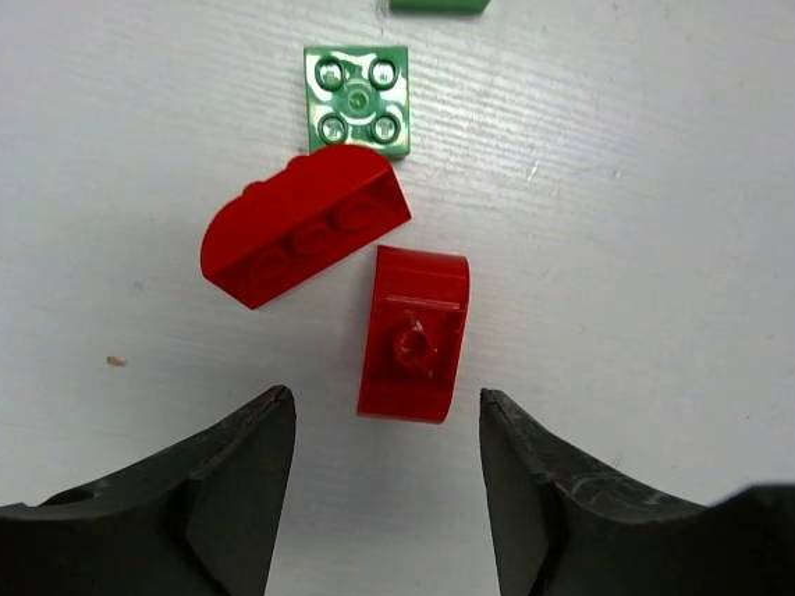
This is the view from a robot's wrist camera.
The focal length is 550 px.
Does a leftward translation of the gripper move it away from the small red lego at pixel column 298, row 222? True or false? False
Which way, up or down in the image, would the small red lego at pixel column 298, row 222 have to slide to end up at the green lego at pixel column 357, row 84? up
